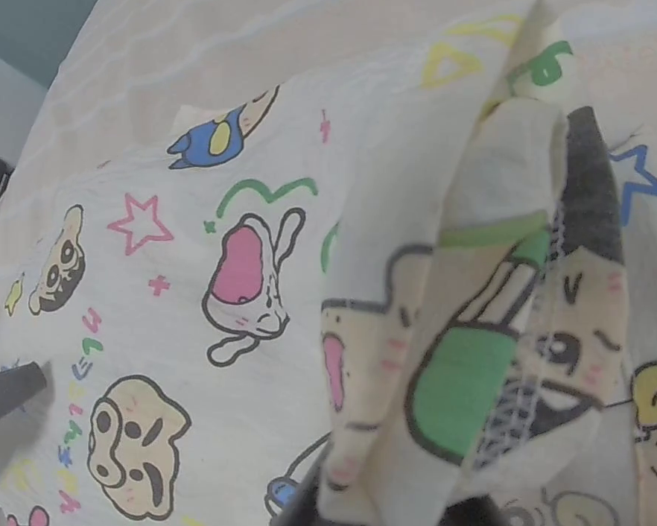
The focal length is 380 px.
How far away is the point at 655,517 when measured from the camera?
61 mm

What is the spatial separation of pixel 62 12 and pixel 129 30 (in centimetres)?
155.6

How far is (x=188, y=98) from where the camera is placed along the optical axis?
22.4cm

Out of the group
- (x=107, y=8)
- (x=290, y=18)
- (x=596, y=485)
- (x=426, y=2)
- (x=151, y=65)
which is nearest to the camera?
(x=596, y=485)

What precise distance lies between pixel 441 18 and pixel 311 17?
78 millimetres

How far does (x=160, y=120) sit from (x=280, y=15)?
0.342 ft

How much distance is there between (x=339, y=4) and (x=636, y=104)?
0.152 metres

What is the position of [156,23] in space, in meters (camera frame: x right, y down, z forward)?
(-0.171, -0.221, 0.313)

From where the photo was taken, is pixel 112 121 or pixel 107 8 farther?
pixel 107 8

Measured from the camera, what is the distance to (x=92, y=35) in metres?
0.483

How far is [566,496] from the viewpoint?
75 mm

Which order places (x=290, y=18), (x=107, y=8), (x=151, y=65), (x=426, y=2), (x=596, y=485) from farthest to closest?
(x=107, y=8), (x=151, y=65), (x=290, y=18), (x=426, y=2), (x=596, y=485)

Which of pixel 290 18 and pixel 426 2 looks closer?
pixel 426 2

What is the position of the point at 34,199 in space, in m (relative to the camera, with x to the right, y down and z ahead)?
(-0.316, -0.058, 0.358)

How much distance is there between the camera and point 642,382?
2.82 inches

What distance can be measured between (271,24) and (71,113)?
1.025 ft

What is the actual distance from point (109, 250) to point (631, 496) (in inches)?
7.26

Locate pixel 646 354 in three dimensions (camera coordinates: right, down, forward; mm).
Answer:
(74, 24, 73)

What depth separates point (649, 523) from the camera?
0.200ft

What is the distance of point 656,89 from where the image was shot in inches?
3.31

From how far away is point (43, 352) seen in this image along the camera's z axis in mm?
149

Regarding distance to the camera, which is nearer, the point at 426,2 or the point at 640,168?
the point at 640,168

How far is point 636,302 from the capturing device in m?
0.076
